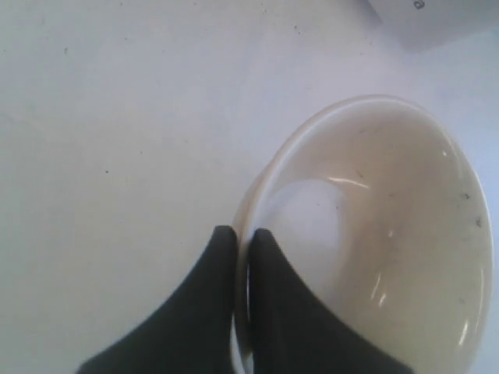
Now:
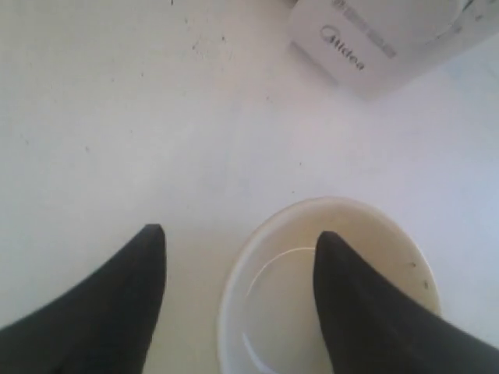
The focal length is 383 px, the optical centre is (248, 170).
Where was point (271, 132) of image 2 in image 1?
[288, 68]
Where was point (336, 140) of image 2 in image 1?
[359, 89]
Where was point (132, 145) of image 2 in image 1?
[118, 56]
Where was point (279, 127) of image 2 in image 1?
[298, 63]
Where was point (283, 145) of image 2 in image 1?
[299, 85]
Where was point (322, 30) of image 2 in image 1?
out of view
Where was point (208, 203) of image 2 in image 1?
[204, 142]
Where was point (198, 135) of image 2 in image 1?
[201, 57]
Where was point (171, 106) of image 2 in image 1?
[171, 14]
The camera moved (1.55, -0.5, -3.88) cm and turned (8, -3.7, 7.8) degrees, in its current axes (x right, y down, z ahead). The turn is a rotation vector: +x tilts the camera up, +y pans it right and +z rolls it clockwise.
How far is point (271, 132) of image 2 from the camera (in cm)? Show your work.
Same point in image 1: (288, 68)
Lens distortion: small
With the camera's turn undone = (288, 68) rotated by (-8, 3.7, -7.8) degrees = (301, 117)
Shift in x = 301 − 271 = 30 px
Pixels from centre = 301 − 248 = 53 px
Depth = (focal length × move right − pixels from centre × move ahead) / shift = (383 × 1.55 − 53 × (-3.88)) / 30 = (593.65 − (-205.64)) / 30 = 799.29 / 30 = 26.6 cm
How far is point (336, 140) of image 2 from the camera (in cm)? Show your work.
Same point in image 1: (359, 89)
Lens distortion: small
With the camera's turn undone = (359, 89) rotated by (-8, 3.7, -7.8) degrees = (375, 127)
Shift in x = 375 − 336 = 39 px
Pixels from centre = 375 − 248 = 127 px
Depth = (focal length × move right − pixels from centre × move ahead) / shift = (383 × 1.55 − 127 × (-3.88)) / 39 = (593.65 − (-492.76)) / 39 = 1086.41 / 39 = 27.9 cm
